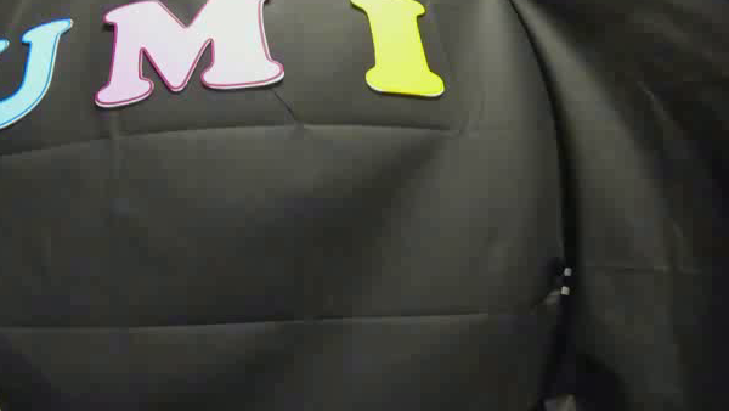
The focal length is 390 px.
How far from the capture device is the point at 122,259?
0.57 m

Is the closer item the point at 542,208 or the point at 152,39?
the point at 152,39

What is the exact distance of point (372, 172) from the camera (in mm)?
700

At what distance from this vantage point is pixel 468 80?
78.1 cm

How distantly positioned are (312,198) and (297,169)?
6.4 centimetres

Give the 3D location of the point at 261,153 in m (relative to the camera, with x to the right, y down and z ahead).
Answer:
(-0.170, -0.105, 0.651)

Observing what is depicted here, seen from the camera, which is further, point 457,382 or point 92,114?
point 457,382

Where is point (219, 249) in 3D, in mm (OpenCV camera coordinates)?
(-241, 82, 619)

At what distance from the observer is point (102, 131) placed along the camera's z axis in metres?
0.57

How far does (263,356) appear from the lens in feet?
2.04

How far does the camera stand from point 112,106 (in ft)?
1.91

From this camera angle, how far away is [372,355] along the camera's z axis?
2.218ft

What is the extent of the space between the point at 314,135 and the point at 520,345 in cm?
65.2

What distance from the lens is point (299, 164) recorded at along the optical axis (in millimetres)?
667

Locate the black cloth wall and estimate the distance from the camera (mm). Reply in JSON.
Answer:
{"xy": [241, 254], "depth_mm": 629}

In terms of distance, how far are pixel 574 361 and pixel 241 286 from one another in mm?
754

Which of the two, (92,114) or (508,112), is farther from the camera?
(508,112)

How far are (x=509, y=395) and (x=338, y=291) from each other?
51.0 centimetres
